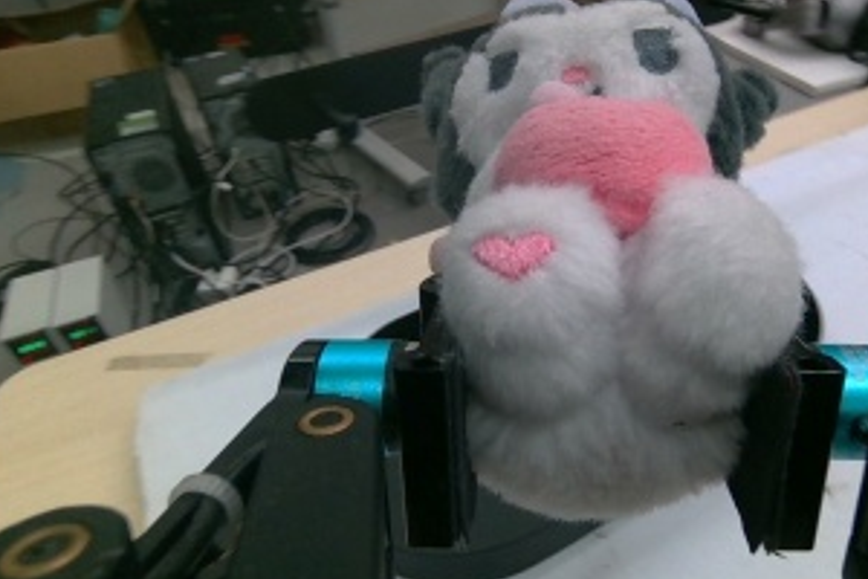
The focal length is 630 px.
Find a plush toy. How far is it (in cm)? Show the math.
Position in the image: (617, 259)
Edge pixels: (442, 271), (776, 220)
Size in the image = √((776 − 442)² + (271 − 220)²) = 338 px
Actual size ≈ 4.3 cm
Depth = focal length × actual size ÷ size in the image = 630 × 4.3 ÷ 338 = 8.0 cm
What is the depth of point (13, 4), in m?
2.319
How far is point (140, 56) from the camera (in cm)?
208.1
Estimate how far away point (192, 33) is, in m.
2.389
